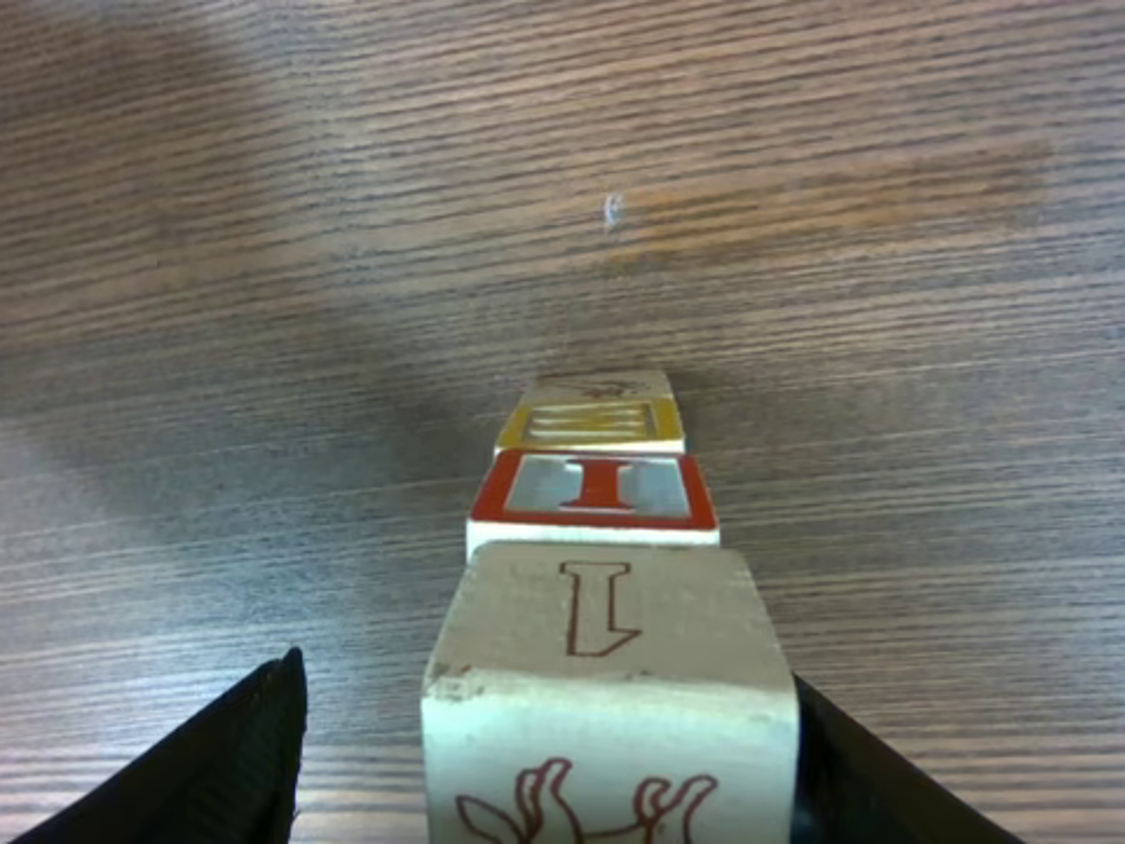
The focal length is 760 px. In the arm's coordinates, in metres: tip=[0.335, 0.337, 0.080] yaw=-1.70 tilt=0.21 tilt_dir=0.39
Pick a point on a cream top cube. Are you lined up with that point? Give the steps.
Cream top cube: pixel (603, 669)
Going straight down, the gripper lands at: (566, 475)
Error right in the image ≈ 0.009 m
Error up in the image ≈ 0.021 m, ignoring height (the point only appears below the landing spot because of the viewpoint)
Image right, in the arm's axes = (cos(yaw), sin(yaw)) = (cos(-1.70), sin(-1.70)) = (-0.129, -0.992)
Image up, in the arm's axes = (-sin(yaw), cos(yaw)) = (0.992, -0.129)
Move = error right * image right + error up * image up = 0.009 * (-0.129, -0.992) + 0.021 * (0.992, -0.129) = (0.020, -0.012) m
New position = tip + move = (0.335, 0.337) + (0.020, -0.012) = (0.355, 0.325) m
Distance to move = sqrt(0.020^2 + (-0.012)^2) = 0.023 m
Lined up (within 0.02 m)? 0.023 >= 0.02, so no
